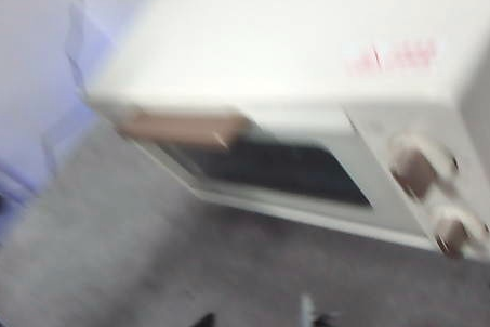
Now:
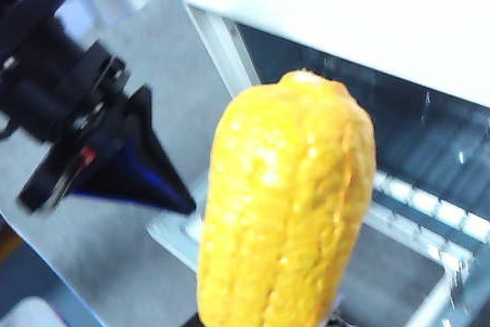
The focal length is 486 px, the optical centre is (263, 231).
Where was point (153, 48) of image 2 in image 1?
[112, 143]
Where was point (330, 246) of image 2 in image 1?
moved
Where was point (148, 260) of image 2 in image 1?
out of view
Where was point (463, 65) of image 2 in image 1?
[268, 72]
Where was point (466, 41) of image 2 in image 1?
[271, 50]
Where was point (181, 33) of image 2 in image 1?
hidden
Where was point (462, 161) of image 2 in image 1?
hidden
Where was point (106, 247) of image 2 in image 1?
out of view
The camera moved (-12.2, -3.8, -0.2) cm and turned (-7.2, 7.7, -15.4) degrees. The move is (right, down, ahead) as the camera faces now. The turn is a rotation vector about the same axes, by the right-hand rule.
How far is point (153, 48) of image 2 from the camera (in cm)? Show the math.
In image 1: (112, 143)
Lens distortion: small
Corrected for the turn = (112, 143) rotated by (7.2, -7.7, 15.4) degrees = (71, 22)
Shift in x = 71 - 153 = -82 px
Pixels from centre = 71 - 263 = -192 px
Depth = (focal length * move right - pixels from centre * move ahead) / shift = (486 * (-12.2) - (-192) * (-0.2)) / (-82) = (-5929.2 - 38.4) / (-82) = -5967.6 / (-82) = 72.8 cm
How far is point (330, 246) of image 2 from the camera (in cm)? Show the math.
In image 1: it moved, so can't triangulate
Depth by eye: about 10.3 cm
